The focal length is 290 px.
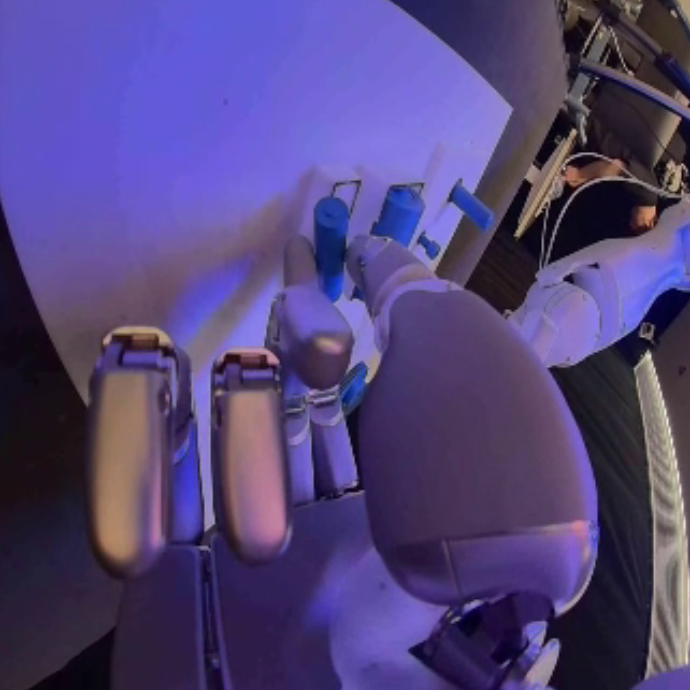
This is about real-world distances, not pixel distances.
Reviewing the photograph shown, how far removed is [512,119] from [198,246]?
1.218ft

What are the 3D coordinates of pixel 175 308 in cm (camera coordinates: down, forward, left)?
(-1.1, 10.3, 6.7)

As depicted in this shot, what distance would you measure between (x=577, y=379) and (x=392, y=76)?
2.167 metres

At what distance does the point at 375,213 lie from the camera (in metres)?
0.144

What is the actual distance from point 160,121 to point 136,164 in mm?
12

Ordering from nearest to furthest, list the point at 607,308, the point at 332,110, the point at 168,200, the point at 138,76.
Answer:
1. the point at 138,76
2. the point at 168,200
3. the point at 332,110
4. the point at 607,308

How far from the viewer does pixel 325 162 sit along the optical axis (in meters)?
0.117

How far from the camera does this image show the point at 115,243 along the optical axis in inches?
2.73

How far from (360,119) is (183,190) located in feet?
0.267

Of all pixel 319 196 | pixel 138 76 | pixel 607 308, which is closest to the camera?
pixel 138 76

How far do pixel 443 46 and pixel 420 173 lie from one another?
0.239 ft

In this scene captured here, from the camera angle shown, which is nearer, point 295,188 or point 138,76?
point 138,76

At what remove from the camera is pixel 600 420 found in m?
1.475

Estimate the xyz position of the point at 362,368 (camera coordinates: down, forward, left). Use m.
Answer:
(0.024, 0.364, -0.022)

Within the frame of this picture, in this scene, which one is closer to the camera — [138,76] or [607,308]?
[138,76]

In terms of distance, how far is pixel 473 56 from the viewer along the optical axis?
5.71 inches

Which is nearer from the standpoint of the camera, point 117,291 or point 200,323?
point 117,291

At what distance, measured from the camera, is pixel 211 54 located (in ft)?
0.193

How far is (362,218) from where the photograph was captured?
142 millimetres

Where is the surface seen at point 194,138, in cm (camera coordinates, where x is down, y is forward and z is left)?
(-4.9, 7.1, 4.6)

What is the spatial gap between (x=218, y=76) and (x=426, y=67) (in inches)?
4.53

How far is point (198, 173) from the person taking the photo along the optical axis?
0.259 ft

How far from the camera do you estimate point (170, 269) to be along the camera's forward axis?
3.60 inches
